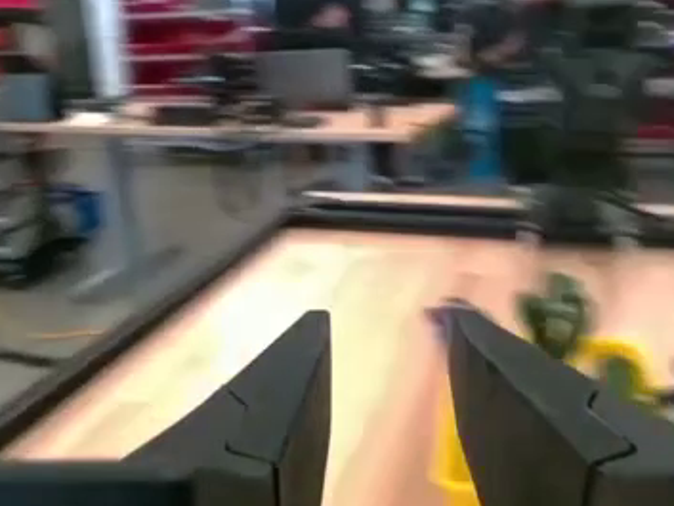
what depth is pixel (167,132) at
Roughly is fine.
~7 feet.
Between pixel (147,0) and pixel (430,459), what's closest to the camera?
Pixel (430,459).
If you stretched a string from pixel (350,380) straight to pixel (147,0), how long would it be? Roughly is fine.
~17 feet.
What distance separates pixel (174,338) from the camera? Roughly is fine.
~2 feet.
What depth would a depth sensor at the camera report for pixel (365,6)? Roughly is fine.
~15 feet.
